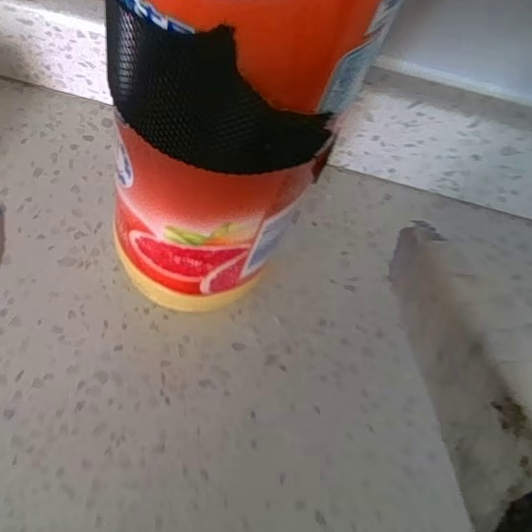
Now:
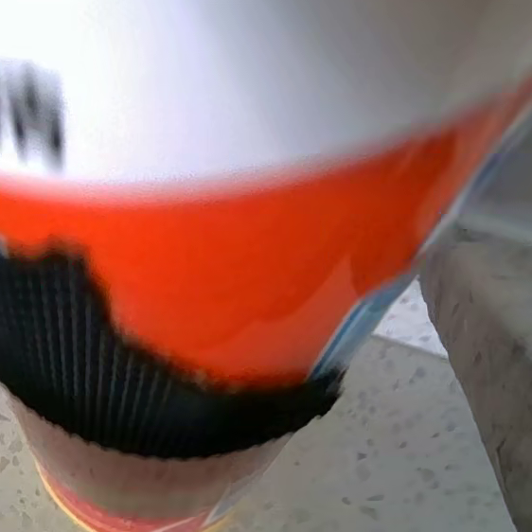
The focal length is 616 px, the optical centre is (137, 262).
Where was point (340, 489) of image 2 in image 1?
[329, 275]
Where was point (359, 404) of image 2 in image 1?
[342, 219]
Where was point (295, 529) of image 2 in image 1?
[298, 299]
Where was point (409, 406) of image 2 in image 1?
[380, 221]
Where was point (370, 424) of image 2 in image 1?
[351, 233]
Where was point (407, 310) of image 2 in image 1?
[378, 149]
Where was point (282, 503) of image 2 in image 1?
[288, 284]
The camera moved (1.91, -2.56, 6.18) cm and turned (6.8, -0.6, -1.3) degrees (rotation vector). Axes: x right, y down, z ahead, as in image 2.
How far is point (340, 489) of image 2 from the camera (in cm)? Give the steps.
In image 1: (329, 275)
Lens distortion: small
Without the rotation = (329, 275) rotated by (-6.8, 0.6, 1.3) degrees = (337, 353)
Parallax in y = 353 − 489 = -136 px
Pixels from centre = 353 − 262 = 91 px
Depth = (focal length × move down − pixels from centre × move ahead) ÷ parallax = (616 × (-2.56) − 91 × 6.18) ÷ (-136) = (-1576.96 − 562.38) ÷ (-136) = -2139.34 ÷ (-136) = 15.7 cm
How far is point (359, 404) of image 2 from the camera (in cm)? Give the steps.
In image 1: (342, 219)
Lens distortion: small
Without the rotation = (342, 219) rotated by (-6.8, 0.6, 1.3) degrees = (349, 297)
Parallax in y = 297 − 404 = -107 px
Pixels from centre = 297 − 262 = 35 px
Depth = (focal length × move down − pixels from centre × move ahead) ÷ parallax = (616 × (-2.56) − 35 × 6.18) ÷ (-107) = (-1576.96 − 216.3) ÷ (-107) = -1793.26 ÷ (-107) = 16.8 cm
